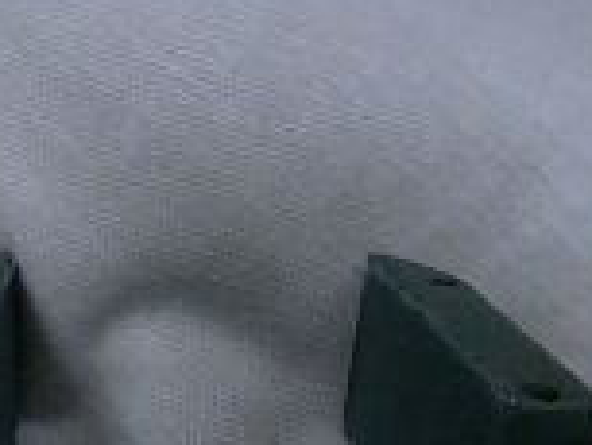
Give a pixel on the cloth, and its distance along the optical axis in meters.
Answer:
(214, 40), 0.106 meters

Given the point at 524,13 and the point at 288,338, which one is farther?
the point at 524,13

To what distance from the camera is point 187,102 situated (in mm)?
109

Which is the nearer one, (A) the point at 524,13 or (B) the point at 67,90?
(B) the point at 67,90

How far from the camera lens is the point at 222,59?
0.104m

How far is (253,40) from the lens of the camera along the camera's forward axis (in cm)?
10.7

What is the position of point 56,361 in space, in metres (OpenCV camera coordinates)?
(-0.027, 0.016, 0.092)

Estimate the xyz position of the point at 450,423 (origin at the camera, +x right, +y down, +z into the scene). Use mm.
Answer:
(13, 18, 76)

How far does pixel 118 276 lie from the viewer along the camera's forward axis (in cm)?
9.4

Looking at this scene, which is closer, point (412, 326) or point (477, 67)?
point (412, 326)

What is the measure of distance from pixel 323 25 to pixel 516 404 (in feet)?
0.197

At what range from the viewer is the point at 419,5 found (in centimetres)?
12.4

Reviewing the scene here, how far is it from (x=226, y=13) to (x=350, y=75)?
0.017 metres

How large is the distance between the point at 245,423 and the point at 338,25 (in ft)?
0.174

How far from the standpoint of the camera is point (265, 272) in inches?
3.86

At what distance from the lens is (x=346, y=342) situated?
9.8 centimetres

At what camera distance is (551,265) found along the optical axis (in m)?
0.106
